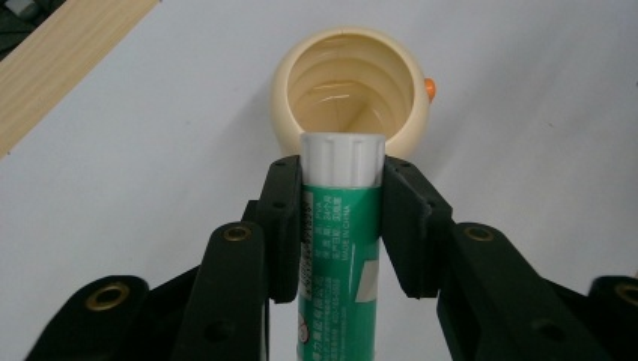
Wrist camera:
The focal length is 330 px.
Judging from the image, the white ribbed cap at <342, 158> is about 2.4 cm long.
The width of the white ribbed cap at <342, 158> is 1.5 cm.
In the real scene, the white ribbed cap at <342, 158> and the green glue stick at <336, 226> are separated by 1.9 cm, point to point.
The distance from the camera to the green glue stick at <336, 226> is 9.1 cm.
